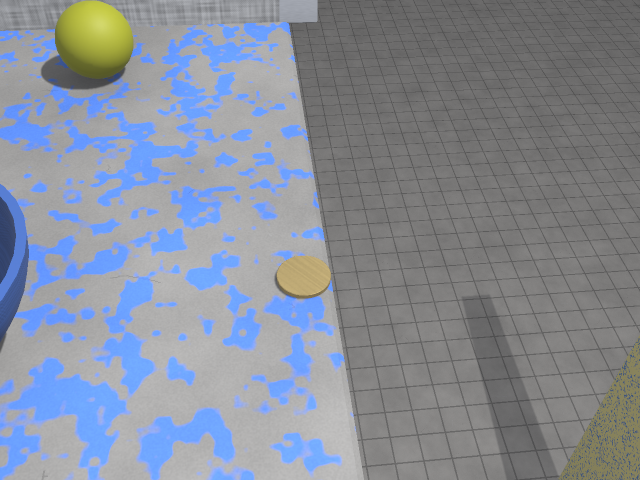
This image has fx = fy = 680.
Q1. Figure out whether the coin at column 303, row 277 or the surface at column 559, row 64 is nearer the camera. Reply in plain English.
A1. The coin at column 303, row 277, by the look of it.

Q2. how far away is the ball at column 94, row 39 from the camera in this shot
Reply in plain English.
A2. Looks like 31 cm.

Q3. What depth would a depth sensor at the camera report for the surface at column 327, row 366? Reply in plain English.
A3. 21 cm from the camera.

